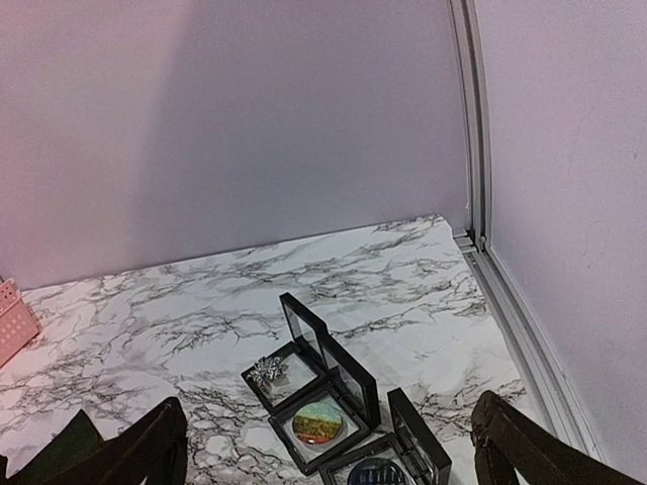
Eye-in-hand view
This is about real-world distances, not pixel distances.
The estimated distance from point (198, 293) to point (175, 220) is 15 cm.
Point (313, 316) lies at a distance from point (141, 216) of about 44 cm.
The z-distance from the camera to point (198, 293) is 51 cm.
